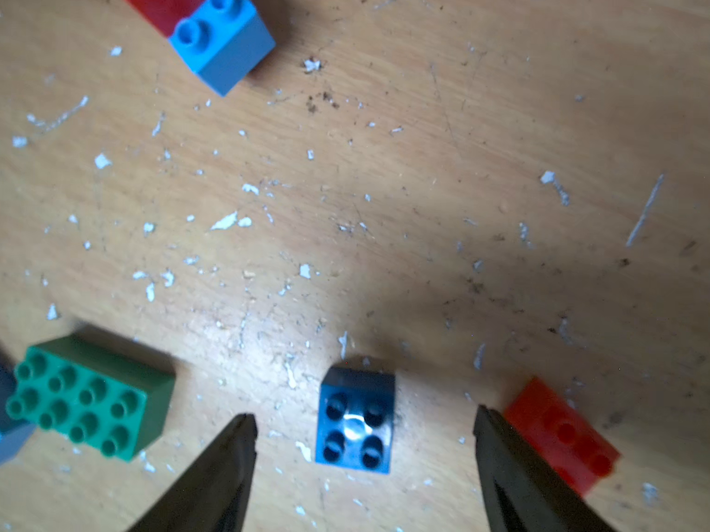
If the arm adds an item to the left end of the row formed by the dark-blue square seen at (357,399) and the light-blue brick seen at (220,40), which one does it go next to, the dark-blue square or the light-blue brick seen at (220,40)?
the light-blue brick
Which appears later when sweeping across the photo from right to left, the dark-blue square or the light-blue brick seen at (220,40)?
the light-blue brick
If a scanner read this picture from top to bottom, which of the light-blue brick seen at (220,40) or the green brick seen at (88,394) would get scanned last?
the green brick
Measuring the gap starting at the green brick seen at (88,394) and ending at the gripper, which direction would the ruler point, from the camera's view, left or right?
right
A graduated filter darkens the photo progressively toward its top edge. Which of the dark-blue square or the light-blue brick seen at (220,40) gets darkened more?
the light-blue brick
